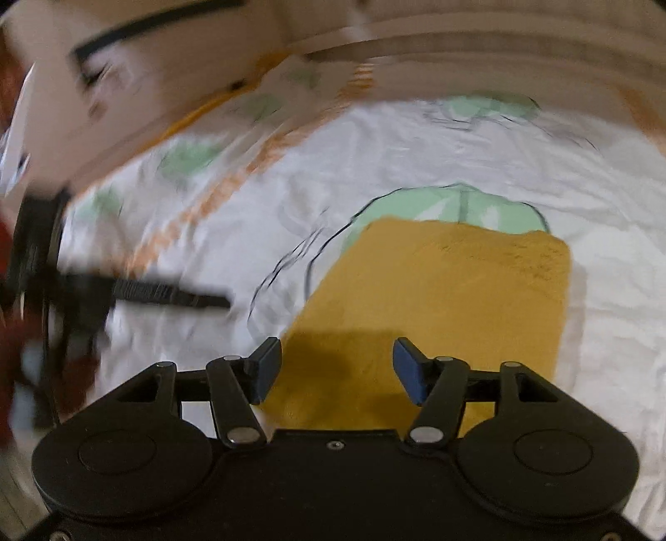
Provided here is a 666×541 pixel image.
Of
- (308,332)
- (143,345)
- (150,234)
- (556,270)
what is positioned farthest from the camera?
(150,234)

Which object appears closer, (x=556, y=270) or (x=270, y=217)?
(x=556, y=270)

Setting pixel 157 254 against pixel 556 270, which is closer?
pixel 556 270

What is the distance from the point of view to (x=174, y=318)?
29.9 centimetres

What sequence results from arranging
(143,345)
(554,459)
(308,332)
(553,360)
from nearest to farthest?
(554,459) → (553,360) → (308,332) → (143,345)

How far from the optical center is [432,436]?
0.182ft

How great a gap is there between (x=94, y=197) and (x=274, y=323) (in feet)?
1.722

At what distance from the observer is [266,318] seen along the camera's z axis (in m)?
0.276

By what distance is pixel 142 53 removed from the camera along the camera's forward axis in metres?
0.652

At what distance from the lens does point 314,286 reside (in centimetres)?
29.9

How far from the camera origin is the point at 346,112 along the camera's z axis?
69.3 centimetres

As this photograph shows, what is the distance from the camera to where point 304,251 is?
1.116 feet

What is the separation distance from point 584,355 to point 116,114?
1115 mm

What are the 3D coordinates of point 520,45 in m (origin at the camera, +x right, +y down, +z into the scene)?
(0.558, -0.690, 0.622)

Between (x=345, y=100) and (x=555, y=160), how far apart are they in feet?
2.051

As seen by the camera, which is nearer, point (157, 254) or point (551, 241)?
point (551, 241)

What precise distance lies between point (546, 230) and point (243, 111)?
75.9 cm

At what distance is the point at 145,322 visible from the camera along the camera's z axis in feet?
1.007

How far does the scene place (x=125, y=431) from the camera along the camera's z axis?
1.89 inches

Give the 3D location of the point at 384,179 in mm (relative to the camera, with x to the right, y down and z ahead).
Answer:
(64, -127, 407)

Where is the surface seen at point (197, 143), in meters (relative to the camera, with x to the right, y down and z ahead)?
(-0.338, -0.313, 0.650)

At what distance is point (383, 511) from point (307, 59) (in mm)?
1315

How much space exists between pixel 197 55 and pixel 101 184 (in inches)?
24.65
